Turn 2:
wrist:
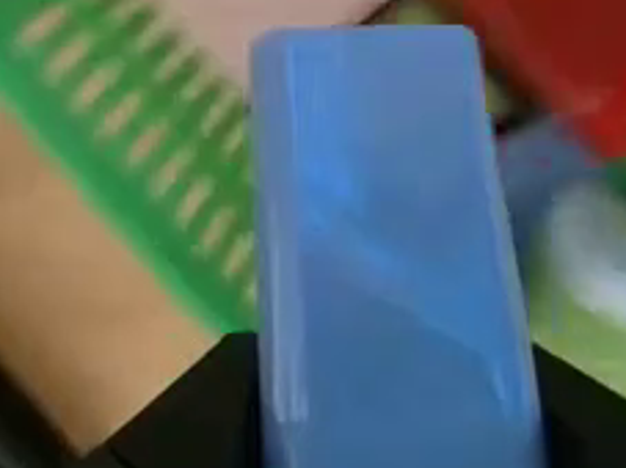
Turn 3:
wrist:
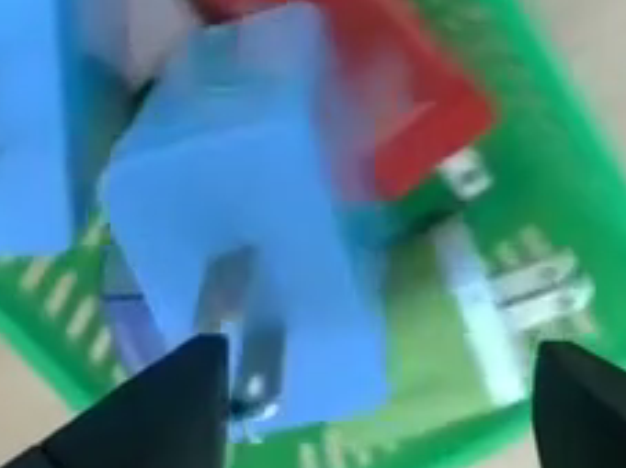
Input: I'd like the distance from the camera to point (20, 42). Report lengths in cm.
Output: 12.2 cm or so.
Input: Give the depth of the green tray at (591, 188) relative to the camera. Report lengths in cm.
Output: Its depth is about 16.9 cm.
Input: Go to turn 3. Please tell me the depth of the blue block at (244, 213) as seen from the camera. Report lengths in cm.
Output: It's 12.5 cm away.
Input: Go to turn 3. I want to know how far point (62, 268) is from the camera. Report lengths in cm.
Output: It's 18.5 cm away.
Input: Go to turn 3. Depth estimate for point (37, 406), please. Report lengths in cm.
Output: 24.6 cm.
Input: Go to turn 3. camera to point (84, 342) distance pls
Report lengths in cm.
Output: Roughly 18.2 cm from the viewpoint.
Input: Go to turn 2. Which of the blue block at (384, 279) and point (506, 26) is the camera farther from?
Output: It would be point (506, 26).
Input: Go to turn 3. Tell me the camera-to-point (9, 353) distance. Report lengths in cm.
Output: The depth is 23.8 cm.
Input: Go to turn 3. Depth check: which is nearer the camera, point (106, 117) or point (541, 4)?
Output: Point (106, 117), it seems.
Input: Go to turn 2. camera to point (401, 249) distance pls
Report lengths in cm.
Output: That's 8.8 cm.
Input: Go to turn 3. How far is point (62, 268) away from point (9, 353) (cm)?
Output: Roughly 6.5 cm.
